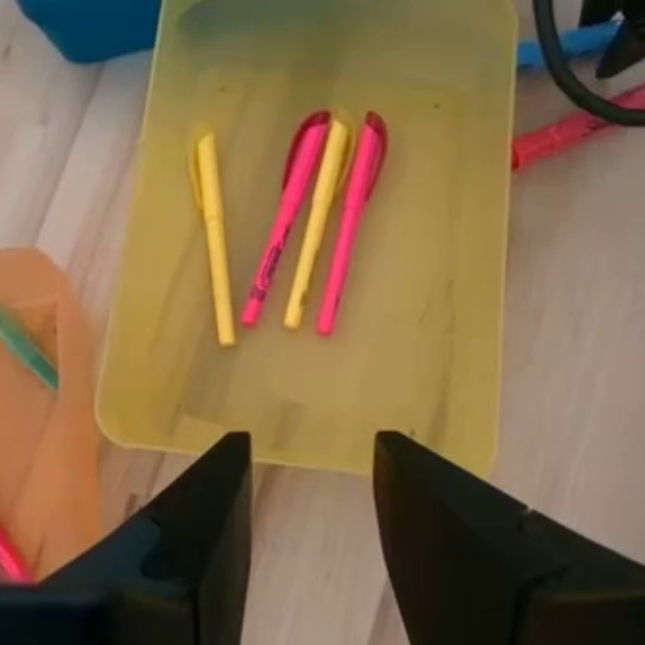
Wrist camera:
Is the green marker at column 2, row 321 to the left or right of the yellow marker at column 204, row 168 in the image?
left

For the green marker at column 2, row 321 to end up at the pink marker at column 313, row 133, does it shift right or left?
right

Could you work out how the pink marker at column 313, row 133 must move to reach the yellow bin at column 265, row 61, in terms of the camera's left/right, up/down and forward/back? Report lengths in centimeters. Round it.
3 left / 5 up / 2 forward

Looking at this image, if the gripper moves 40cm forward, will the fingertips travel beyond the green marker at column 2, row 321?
yep

